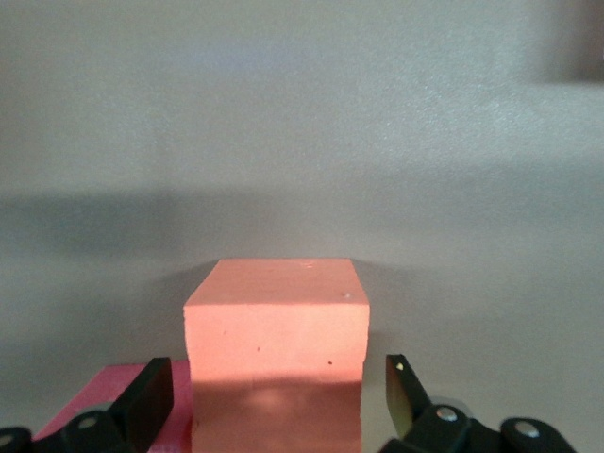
1. What's the straight-line gap from fingertip to the salmon-orange block at (276, 368)? Measure in centimetres.
around 4.4 centimeters
